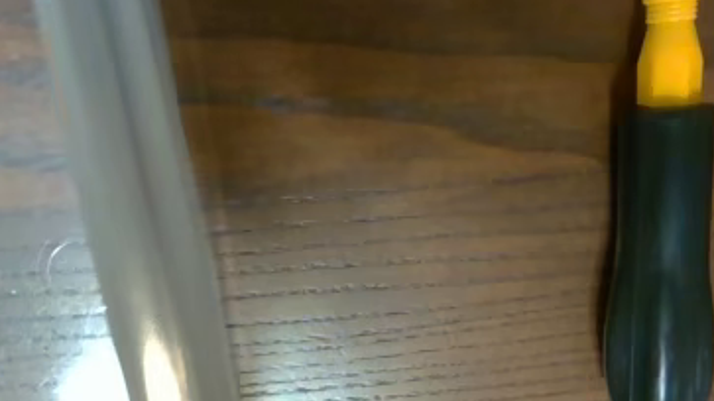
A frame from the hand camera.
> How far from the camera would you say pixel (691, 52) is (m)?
about 0.137 m
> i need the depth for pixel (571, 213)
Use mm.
about 154 mm
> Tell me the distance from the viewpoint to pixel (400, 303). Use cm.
about 15.3 cm
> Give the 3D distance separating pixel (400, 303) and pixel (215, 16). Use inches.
about 3.0 in
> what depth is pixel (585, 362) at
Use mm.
about 163 mm
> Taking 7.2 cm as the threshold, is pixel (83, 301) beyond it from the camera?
yes
